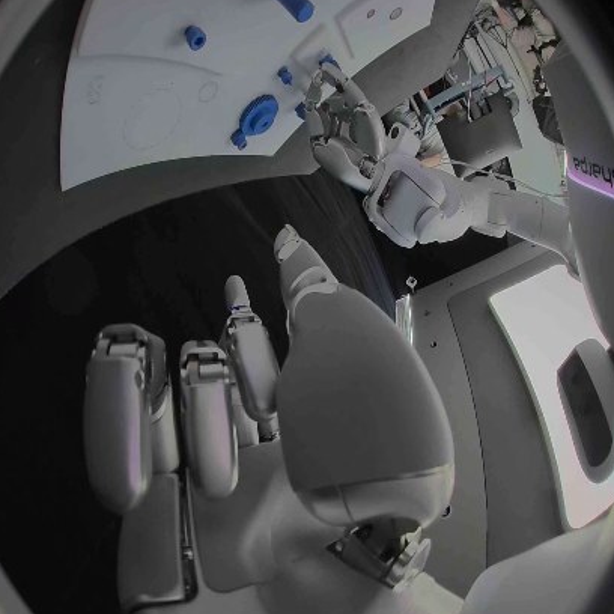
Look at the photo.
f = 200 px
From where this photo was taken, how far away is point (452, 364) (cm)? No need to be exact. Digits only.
173
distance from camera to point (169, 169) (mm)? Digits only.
209
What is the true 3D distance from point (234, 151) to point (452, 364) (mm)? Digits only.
2249
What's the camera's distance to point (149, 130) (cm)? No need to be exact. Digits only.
13
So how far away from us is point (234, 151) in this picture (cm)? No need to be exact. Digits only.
29
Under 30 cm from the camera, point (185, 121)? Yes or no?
Yes
